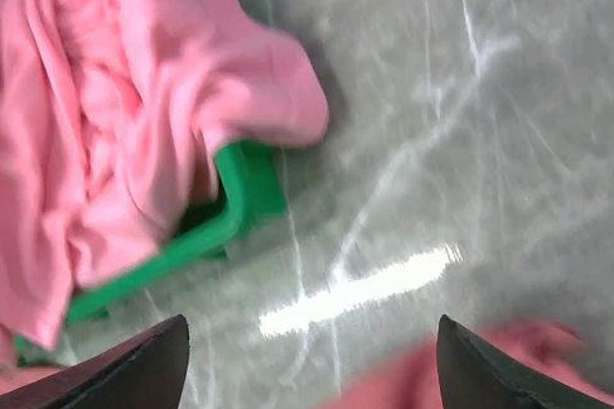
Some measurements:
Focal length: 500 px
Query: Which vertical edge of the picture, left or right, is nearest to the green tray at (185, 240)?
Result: left
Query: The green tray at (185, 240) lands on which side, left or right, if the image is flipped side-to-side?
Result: right
